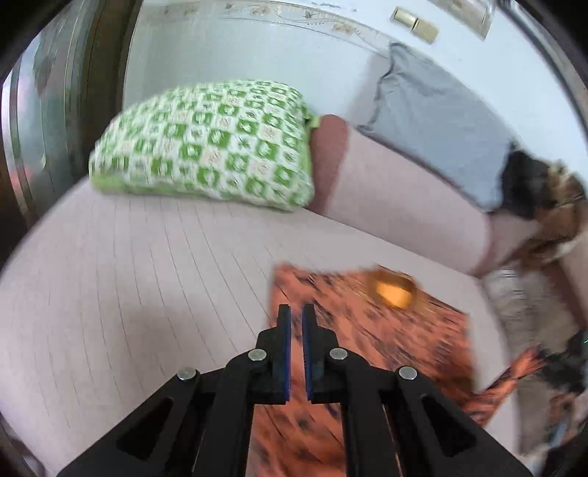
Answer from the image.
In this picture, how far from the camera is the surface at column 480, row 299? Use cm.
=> 56.6 centimeters
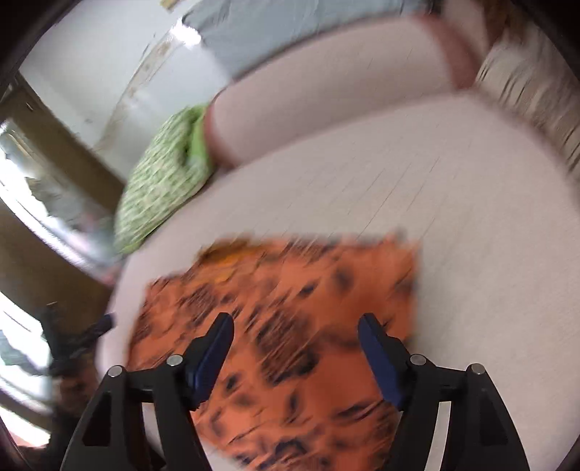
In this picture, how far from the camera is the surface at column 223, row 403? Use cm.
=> 18.3 centimeters
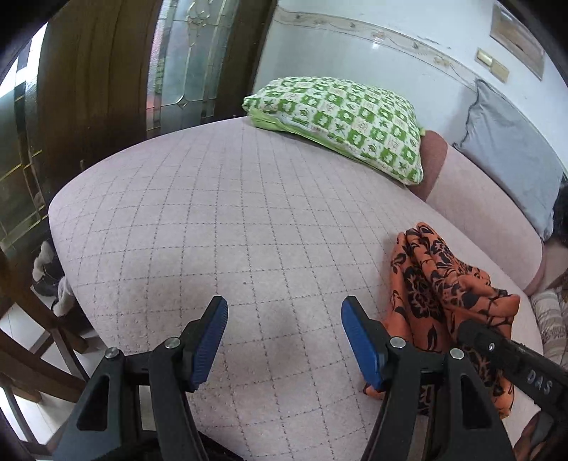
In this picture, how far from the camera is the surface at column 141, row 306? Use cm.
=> 15.2 centimeters
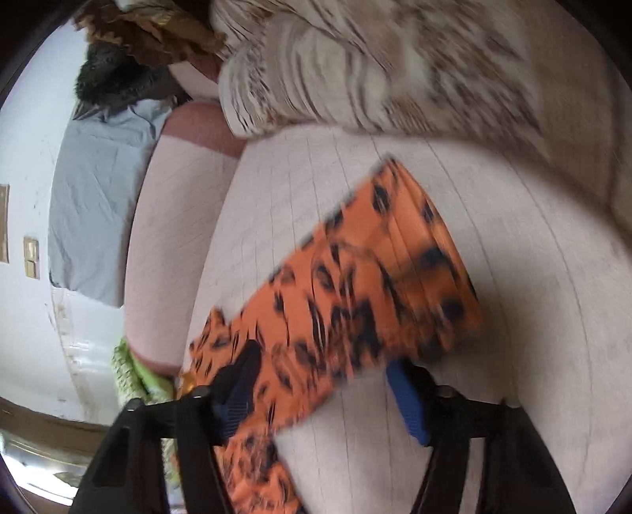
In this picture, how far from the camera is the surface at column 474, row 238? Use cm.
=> 9.8 centimeters
